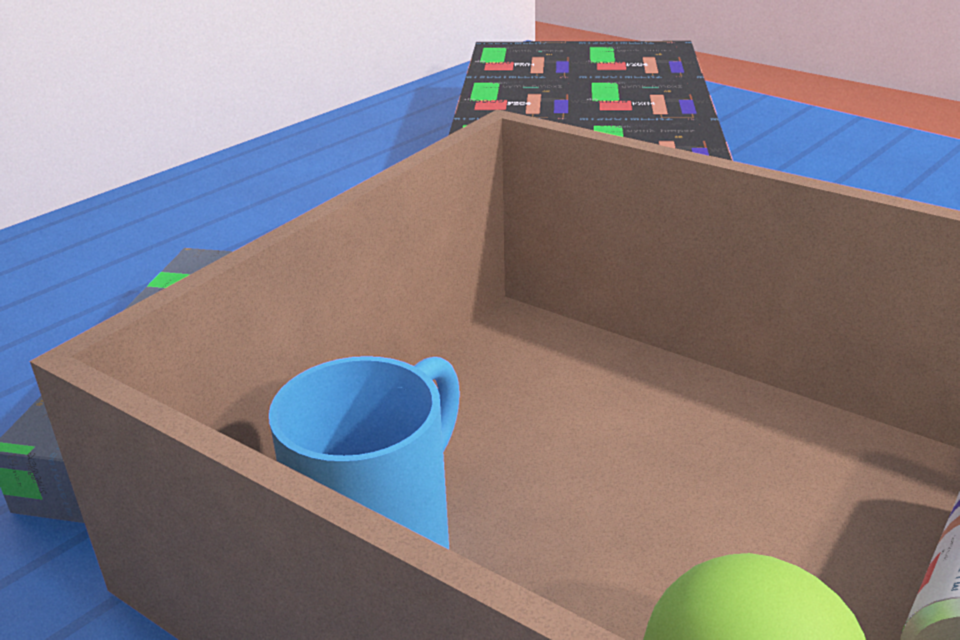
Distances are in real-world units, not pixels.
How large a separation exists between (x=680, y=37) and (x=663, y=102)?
8.618 feet

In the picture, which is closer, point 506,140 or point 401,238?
point 401,238

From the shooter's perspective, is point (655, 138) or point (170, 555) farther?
point (655, 138)

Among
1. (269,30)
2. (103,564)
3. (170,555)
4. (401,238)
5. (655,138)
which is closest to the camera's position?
(170,555)

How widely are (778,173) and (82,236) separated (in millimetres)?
490

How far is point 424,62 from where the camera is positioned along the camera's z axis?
3.183ft

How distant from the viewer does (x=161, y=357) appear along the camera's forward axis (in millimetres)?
385

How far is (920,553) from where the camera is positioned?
1.354 feet

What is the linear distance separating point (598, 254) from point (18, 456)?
312 millimetres

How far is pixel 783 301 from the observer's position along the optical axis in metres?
0.489

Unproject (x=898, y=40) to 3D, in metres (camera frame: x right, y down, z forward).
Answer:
(1.200, -0.801, 2.755)

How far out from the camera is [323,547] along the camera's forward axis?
283mm

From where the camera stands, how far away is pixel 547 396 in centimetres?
51.4

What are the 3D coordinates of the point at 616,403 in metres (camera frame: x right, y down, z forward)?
(0.072, 0.044, 0.507)

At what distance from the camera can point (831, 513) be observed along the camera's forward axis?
43.4cm

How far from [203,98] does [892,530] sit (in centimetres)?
62.0

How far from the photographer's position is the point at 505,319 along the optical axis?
0.580 m

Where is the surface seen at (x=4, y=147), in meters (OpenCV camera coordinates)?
(-0.342, -0.124, 0.691)

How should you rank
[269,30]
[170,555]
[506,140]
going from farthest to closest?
[269,30] > [506,140] > [170,555]

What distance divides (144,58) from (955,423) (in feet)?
2.033

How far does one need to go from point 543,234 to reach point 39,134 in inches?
15.68

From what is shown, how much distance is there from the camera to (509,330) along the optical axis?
1.868 feet
